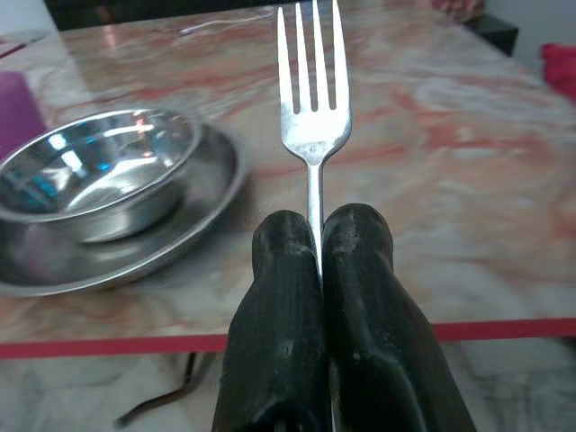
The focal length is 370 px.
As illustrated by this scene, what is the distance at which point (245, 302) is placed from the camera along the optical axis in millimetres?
71

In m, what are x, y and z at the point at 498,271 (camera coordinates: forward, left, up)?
(0.205, -0.118, -0.032)

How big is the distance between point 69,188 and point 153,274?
4.19 inches

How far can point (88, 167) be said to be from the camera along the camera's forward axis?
283 mm

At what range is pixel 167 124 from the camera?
0.280 meters

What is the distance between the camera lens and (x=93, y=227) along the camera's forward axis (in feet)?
0.711

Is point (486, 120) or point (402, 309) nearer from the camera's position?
point (402, 309)

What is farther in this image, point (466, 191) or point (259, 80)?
point (259, 80)

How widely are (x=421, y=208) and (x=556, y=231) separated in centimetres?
8.1

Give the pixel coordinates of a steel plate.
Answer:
[54, 266]

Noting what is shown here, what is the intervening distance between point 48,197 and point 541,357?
1.057m

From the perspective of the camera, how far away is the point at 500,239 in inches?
8.76

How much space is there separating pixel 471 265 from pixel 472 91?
0.250m

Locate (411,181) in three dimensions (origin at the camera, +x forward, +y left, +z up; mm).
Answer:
(275, -92, 26)

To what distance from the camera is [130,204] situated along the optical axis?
0.219m

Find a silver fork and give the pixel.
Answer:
(315,131)

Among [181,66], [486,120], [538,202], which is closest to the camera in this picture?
[538,202]

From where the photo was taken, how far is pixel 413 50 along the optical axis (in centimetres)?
49.5

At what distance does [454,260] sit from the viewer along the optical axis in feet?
0.704
